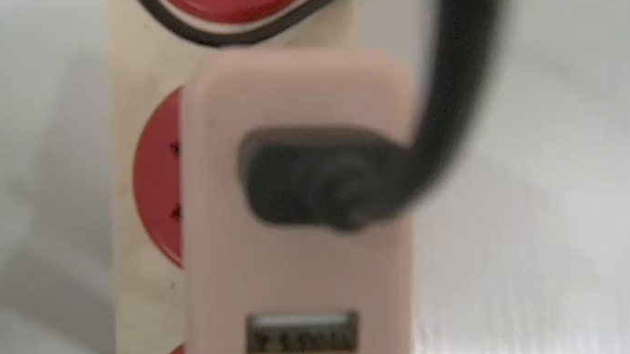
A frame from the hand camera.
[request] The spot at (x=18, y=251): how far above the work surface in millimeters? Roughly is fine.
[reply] Roughly 0 mm
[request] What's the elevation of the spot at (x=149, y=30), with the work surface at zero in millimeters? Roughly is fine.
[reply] Roughly 41 mm
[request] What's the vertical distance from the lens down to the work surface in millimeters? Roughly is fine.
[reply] Roughly 136 mm
